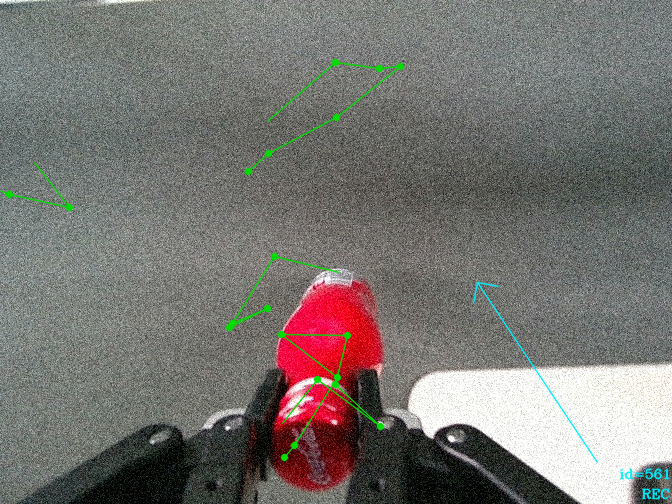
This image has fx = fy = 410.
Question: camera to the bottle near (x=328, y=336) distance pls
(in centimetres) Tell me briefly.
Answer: I'd say 16.4 cm.

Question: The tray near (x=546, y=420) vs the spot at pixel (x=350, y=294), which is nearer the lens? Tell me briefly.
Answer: The spot at pixel (x=350, y=294) is nearer.

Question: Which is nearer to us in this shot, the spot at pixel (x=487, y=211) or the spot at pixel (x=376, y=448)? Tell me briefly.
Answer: The spot at pixel (x=376, y=448).

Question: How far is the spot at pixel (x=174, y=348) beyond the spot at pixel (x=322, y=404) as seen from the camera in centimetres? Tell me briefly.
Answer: 24.7 cm, approximately.

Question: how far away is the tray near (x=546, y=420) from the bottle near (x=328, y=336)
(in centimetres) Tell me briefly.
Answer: Approximately 29.5 cm.

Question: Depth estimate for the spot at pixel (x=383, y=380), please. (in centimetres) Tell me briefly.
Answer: It's roughly 36.3 cm from the lens.

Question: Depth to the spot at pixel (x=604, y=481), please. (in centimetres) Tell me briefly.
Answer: Somewhere near 36.0 cm.

